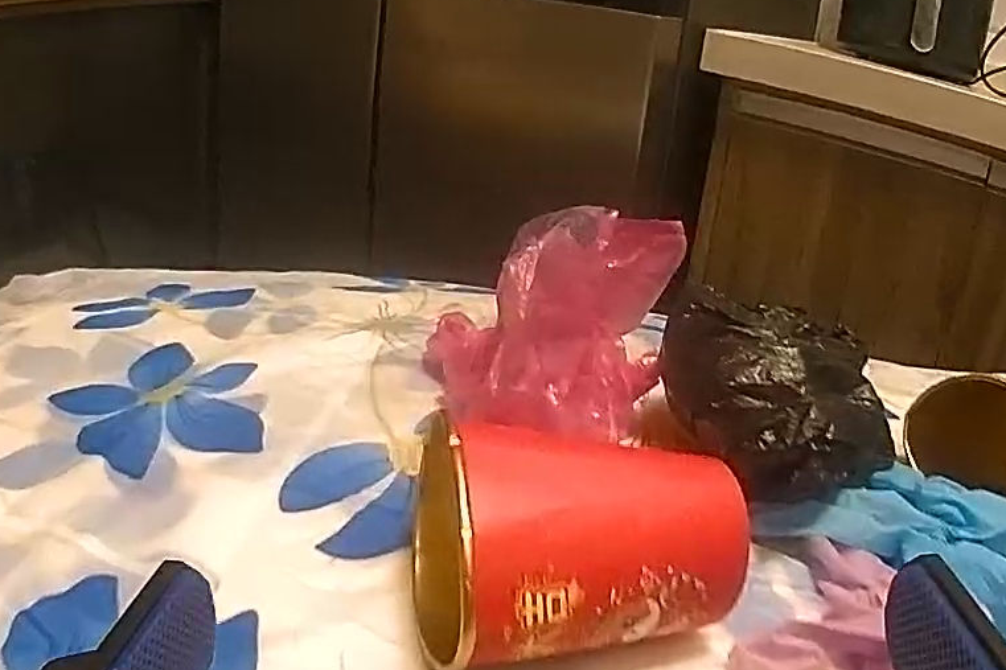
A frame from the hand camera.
[request] check: width of the red paper cup @ (x=550, y=547) < 3 centimeters?
Options: Yes | No
[reply] No
[request] how big is the red paper cup @ (x=550, y=547) lengthwise
Options: 17.9 centimeters | 9.6 centimeters
[reply] 9.6 centimeters
[request] what's the real distance the pink bag @ (x=587, y=274) to the black bag @ (x=770, y=386)
Options: 7.9 centimeters | 4.5 centimeters | 2.6 centimeters | 1.5 centimeters
[reply] 7.9 centimeters
[request] Guess how far the pink bag @ (x=587, y=274) is from the lens.
Options: 30.6 centimeters | 47.8 centimeters | 74.8 centimeters | 117.0 centimeters
[reply] 30.6 centimeters
